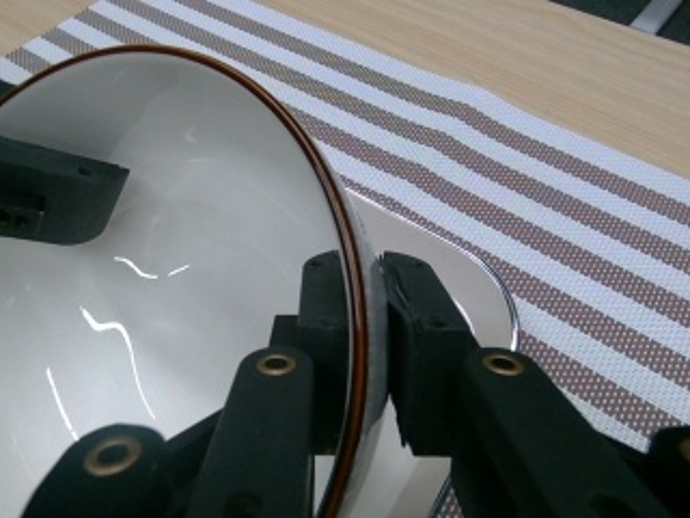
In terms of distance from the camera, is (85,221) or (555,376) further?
(555,376)

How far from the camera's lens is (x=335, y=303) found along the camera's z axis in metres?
0.081

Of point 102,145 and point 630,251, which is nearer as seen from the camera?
point 102,145

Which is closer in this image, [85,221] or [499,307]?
[85,221]

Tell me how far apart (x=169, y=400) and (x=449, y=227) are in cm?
12.0

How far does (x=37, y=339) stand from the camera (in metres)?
0.133

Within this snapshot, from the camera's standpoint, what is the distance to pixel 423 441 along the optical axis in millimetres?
76

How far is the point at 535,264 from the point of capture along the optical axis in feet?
0.592

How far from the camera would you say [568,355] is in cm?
16.1

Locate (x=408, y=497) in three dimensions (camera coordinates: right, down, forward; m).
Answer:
(0.017, 0.066, 0.130)

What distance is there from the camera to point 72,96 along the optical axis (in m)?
0.094

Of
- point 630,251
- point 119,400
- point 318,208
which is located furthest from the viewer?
point 630,251

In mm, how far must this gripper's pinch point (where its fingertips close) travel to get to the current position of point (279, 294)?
28

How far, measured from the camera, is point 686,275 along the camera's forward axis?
0.589ft

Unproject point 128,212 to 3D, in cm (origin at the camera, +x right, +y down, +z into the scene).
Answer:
(-6.2, -1.3, 13.1)

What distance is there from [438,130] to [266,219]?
0.124 metres

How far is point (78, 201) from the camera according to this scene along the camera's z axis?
9.3 centimetres

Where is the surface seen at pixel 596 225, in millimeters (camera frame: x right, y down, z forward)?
(100, -13, 191)

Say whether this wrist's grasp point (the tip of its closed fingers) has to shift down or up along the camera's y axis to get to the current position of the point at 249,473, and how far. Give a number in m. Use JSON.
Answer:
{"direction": "down", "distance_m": 0.016}

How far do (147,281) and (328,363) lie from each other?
9.0 cm

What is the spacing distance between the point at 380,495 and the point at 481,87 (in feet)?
0.631

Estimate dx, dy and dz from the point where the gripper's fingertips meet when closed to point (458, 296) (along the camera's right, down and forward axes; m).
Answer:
(0.036, 0.007, 0.052)

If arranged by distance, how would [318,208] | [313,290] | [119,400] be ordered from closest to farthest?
1. [313,290]
2. [318,208]
3. [119,400]

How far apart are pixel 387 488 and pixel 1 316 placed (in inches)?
4.71

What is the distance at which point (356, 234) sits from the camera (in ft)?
0.259

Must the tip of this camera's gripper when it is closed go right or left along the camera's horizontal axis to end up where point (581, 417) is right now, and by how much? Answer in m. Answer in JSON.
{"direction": "right", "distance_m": 0.026}
